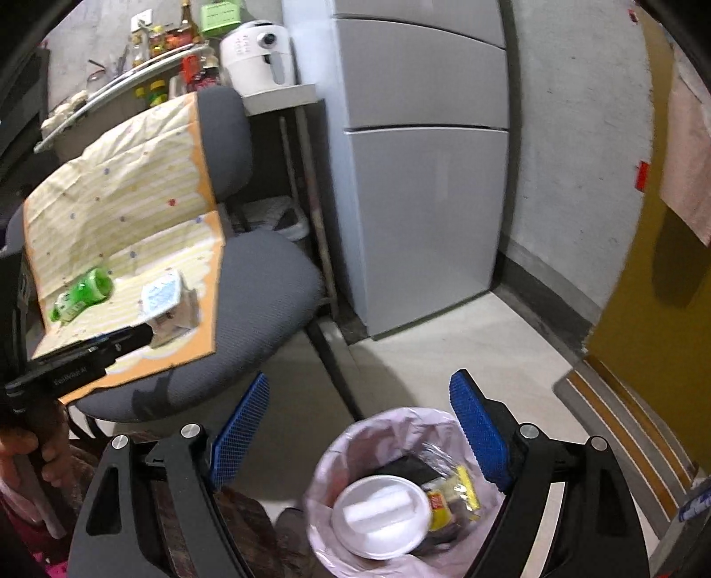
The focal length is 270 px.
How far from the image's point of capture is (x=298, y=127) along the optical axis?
1.837 feet

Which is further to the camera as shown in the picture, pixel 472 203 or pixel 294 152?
pixel 294 152

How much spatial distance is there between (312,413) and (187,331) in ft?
1.631

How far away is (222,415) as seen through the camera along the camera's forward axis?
7.9 centimetres

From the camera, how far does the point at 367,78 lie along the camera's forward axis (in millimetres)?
411

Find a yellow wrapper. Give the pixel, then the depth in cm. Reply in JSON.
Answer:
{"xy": [449, 498], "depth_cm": 33.7}

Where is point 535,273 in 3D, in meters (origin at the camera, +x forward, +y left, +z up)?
(0.814, -0.620, 0.105)

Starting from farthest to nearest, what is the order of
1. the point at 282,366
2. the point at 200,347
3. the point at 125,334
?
the point at 282,366 → the point at 200,347 → the point at 125,334

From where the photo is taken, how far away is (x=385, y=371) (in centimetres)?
77.7

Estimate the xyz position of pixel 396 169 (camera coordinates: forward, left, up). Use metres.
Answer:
(0.560, -0.085, 0.299)

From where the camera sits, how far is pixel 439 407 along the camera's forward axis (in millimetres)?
664

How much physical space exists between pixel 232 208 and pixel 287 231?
20.6 cm

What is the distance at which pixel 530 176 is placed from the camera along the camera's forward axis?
26.91 inches

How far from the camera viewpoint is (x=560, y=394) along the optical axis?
1.981ft

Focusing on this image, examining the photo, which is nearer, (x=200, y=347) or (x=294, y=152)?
(x=200, y=347)

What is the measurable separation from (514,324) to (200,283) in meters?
0.929

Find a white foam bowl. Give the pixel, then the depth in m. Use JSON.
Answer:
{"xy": [378, 516], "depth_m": 0.316}

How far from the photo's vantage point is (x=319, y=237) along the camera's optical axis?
75.5 centimetres

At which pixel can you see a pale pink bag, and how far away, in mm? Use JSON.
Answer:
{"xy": [338, 454], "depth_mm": 339}

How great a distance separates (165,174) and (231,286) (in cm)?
33.3

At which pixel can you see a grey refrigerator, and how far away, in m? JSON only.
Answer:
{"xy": [422, 178], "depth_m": 0.597}
